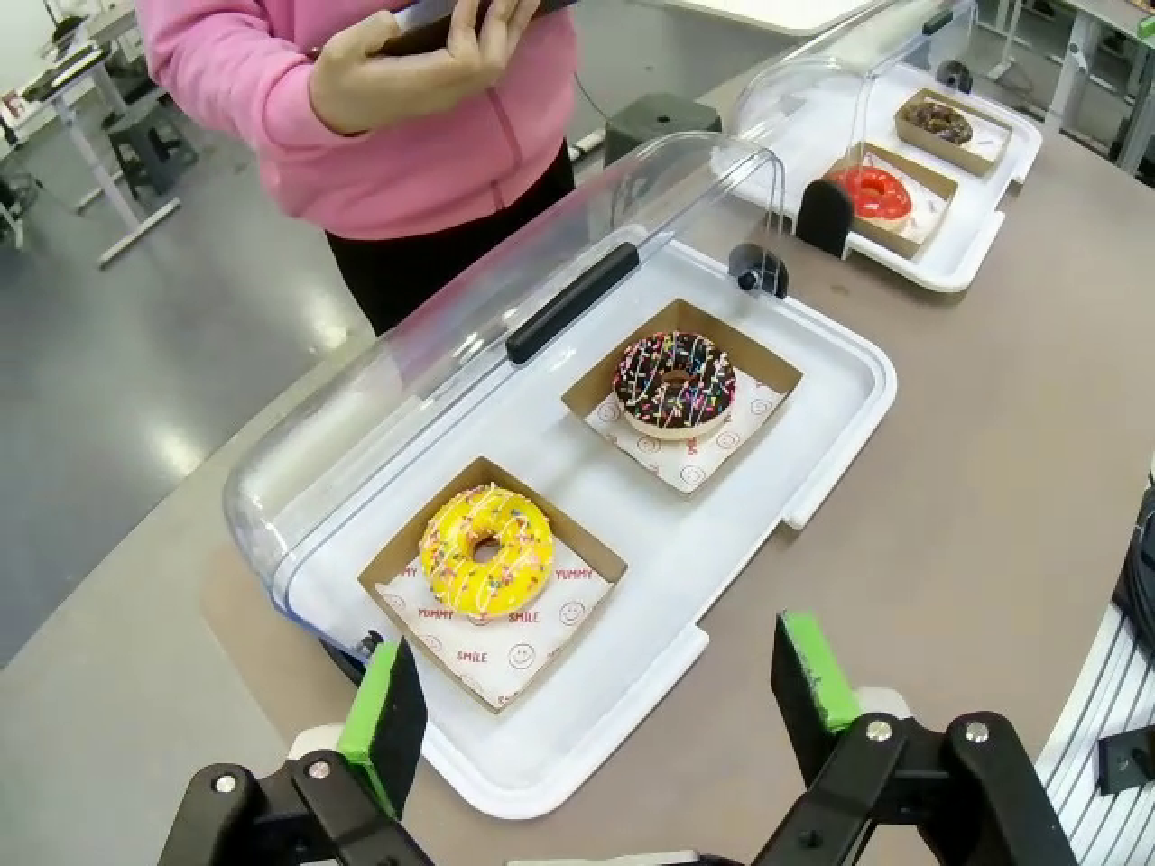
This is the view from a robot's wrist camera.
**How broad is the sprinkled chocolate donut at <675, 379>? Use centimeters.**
9 cm

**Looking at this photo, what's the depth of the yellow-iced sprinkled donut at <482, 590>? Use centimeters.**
42 cm

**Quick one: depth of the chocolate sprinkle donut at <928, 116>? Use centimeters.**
68 cm

